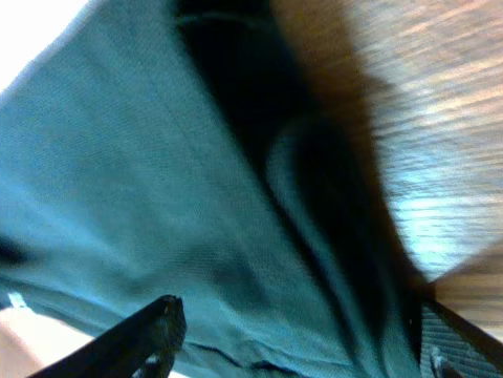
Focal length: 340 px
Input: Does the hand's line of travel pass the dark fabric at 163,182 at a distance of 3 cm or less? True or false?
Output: False
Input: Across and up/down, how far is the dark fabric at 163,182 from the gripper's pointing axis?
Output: Move 4 cm left and 3 cm up.
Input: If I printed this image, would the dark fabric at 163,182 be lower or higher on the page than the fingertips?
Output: The dark fabric at 163,182 is higher in the image.
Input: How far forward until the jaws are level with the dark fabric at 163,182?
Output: Estimated 3 cm.
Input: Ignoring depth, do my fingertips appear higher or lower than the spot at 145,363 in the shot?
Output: In the shot, the fingertips appear higher than the spot at 145,363.
